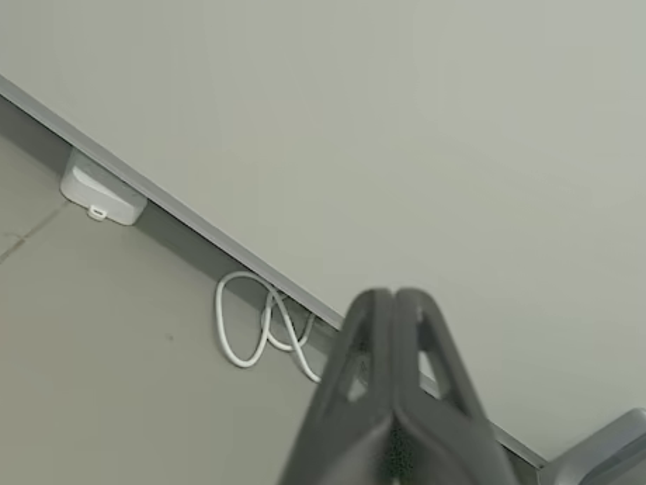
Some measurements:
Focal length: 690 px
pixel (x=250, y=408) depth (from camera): 78.8cm
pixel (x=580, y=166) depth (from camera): 71.0cm
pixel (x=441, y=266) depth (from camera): 80.7cm
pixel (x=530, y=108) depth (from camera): 68.9cm
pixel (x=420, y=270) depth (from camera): 81.3cm
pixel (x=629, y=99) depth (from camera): 66.2cm
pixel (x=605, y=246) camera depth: 75.2cm
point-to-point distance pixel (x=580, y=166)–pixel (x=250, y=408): 45.4cm
